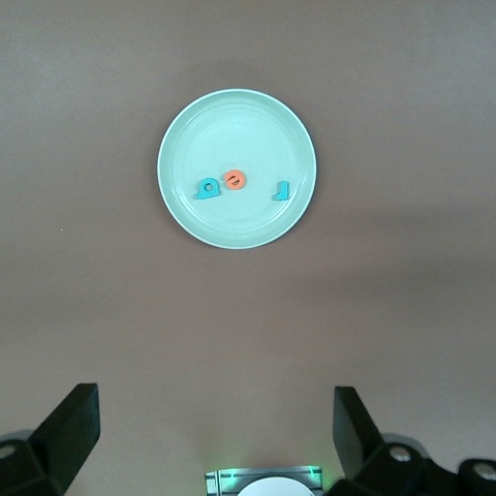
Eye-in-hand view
In reality, the round mid-blue plate is 20 centimetres wide.
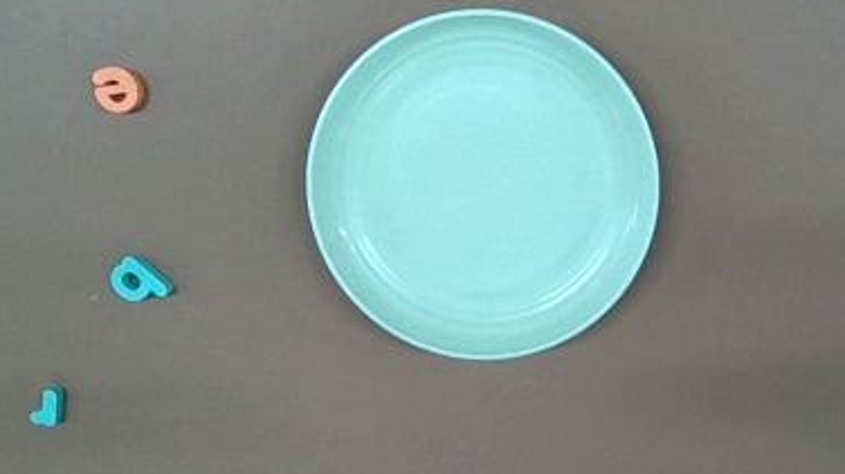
In reality, the round pale mint-green plate is 20 centimetres wide.
